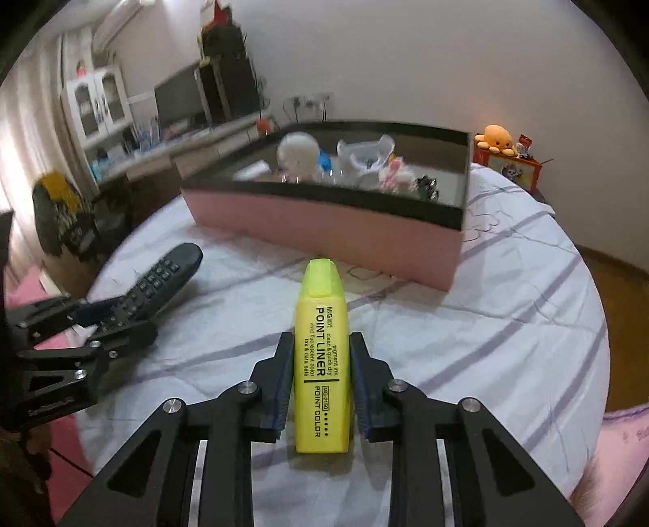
Question: How far away does point 246,132 sit from the point where this was shot?
Answer: about 106.1 centimetres

Question: how far away is the orange plush seen at 497,138 from the camera in this shot
Answer: about 74.7 centimetres

Question: The yellow highlighter seen at 323,365 from the red box seen at 513,166, distance?
Answer: about 122.9 centimetres

Question: Can you tell how far the red box seen at 513,166 is from the camera?
Answer: about 78.2 centimetres

Question: Who's closer to the camera, point 326,169 or point 202,193?
Answer: point 202,193

Question: Can you measure the orange plush seen at 497,138 to point 326,169?
Answer: about 100.3 centimetres

Question: camera to the yellow highlighter seen at 323,365 distance pls
Answer: about 8.9 centimetres

Question: I'm wondering how far point 202,193 is from point 246,132.
Answer: about 108.2 centimetres

